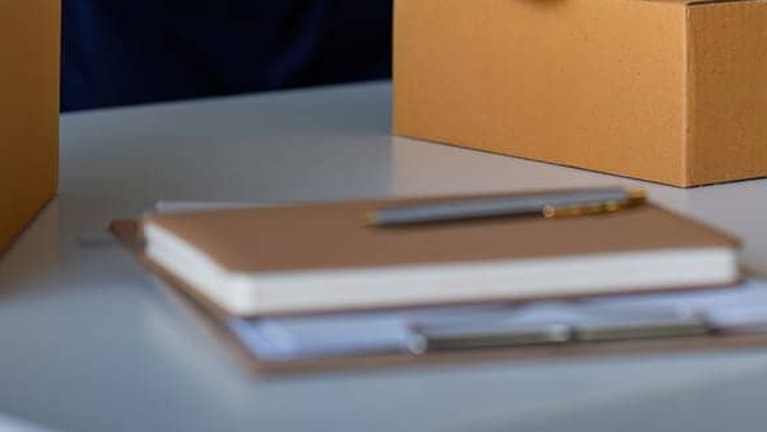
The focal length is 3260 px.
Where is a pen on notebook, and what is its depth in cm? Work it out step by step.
Pixel: (508, 206)
Endpoints: (366, 217), (643, 196)
Span in the image = √((643 − 366)² + (217 − 196)²) = 278 px
Real span ≈ 11.1 cm
Depth = focal length × real span / span in the image = 3260 × 11.1 / 278 = 130.2 cm
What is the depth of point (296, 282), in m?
1.221
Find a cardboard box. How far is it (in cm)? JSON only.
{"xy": [662, 75], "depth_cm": 149.1}
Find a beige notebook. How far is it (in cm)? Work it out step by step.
Pixel: (425, 258)
Endpoints: (147, 258), (738, 258)
Span in the image = 738 − 147 = 591 px
Real span ≈ 22.7 cm
Depth = focal length × real span / span in the image = 3260 × 22.7 / 591 = 125.2 cm
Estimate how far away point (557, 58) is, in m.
1.544
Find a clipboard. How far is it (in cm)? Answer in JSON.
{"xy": [498, 353], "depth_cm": 120.5}
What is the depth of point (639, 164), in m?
1.513
